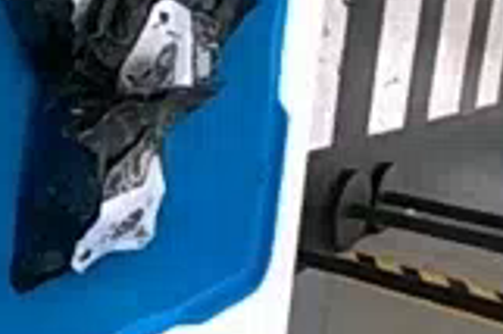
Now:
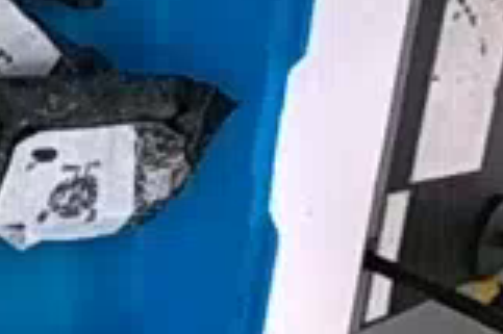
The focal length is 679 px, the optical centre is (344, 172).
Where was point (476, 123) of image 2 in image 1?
[324, 101]
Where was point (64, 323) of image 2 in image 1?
hidden
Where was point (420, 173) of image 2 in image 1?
hidden
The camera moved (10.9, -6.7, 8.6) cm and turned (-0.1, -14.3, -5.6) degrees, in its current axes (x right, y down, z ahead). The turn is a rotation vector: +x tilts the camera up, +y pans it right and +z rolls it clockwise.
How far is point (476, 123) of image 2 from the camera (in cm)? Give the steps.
Match in image 1: (324, 101)
Lens distortion: small
Corrected for the turn = (324, 101) rotated by (0.1, 14.3, 5.6) degrees = (503, 105)
Parallax in x = 503 - 476 = 27 px
Pixels from centre = 503 - 344 = 159 px
Depth = (focal length * move right - pixels from centre * move ahead) / parallax = (679 * 10.9 - 159 * 8.6) / 27 = (7401.1 - 1367.4) / 27 = 6033.7 / 27 = 223.5 cm
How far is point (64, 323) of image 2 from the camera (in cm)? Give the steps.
Match in image 1: hidden, so can't triangulate
Depth ≈ 34.5 cm
